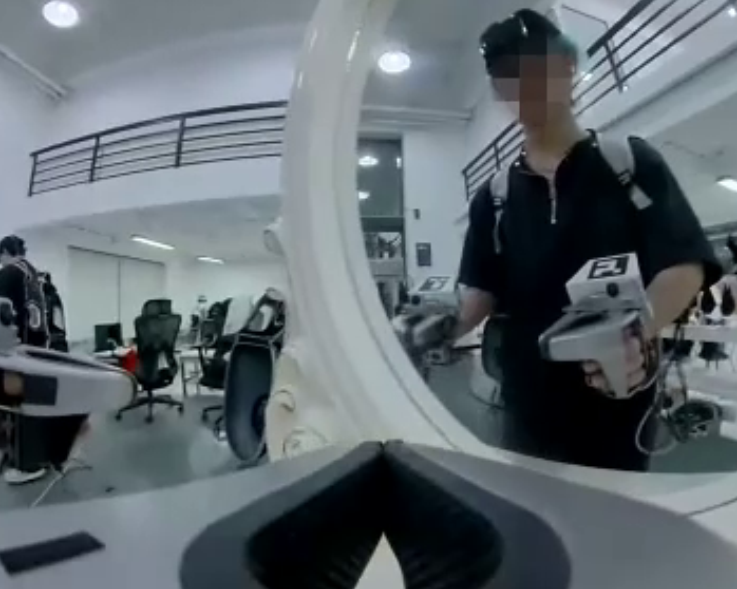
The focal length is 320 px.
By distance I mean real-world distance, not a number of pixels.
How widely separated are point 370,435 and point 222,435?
9.249 feet

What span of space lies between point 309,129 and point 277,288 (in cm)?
16.2

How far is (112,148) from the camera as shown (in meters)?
3.55

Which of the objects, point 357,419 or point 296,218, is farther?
point 296,218

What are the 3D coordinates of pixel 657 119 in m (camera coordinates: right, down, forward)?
(2.408, -1.471, 1.878)

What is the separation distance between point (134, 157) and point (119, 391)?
489.0cm

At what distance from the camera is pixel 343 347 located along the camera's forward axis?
0.26 metres

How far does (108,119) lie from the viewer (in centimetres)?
354.7

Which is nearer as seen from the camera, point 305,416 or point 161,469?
point 305,416

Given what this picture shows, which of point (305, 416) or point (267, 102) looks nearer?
point (305, 416)

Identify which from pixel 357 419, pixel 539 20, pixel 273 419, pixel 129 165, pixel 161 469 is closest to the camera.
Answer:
pixel 357 419

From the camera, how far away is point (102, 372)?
17.9 cm

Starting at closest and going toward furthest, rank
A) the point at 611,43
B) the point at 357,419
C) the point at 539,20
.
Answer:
the point at 357,419, the point at 539,20, the point at 611,43

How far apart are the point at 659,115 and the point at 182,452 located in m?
4.73

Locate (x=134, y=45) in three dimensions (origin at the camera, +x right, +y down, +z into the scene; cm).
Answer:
(-341.3, -353.2, 331.1)

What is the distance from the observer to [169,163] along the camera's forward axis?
11.842 feet

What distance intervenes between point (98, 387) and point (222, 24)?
513.8cm

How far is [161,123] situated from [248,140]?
1.32 m

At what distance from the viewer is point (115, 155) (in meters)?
3.55

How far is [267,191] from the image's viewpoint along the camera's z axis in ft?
11.95

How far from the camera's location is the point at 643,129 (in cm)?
205.0

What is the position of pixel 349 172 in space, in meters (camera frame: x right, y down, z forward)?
(-0.020, -0.125, 0.313)

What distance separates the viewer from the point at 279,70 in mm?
3692
